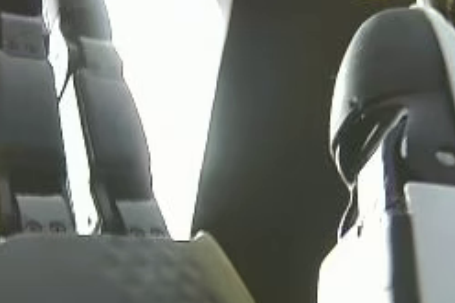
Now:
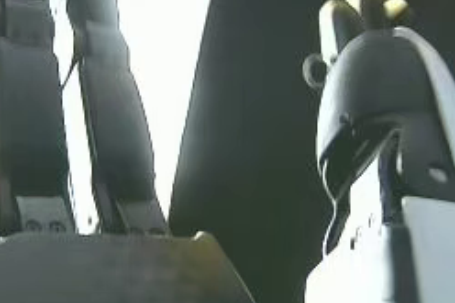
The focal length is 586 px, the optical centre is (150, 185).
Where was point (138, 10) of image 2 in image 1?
[154, 51]
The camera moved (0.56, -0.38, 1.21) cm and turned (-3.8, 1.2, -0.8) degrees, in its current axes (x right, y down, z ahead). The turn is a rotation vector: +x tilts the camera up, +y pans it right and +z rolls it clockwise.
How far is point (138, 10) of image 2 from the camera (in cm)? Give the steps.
Match in image 1: (154, 51)
Lens distortion: small
Without the rotation = (154, 51) rotated by (3.8, -1.2, 0.8) degrees = (144, 9)
Disparity in x = 144 - 138 = 6 px, too small to triangulate
Estimated depth ≈ 56.2 cm
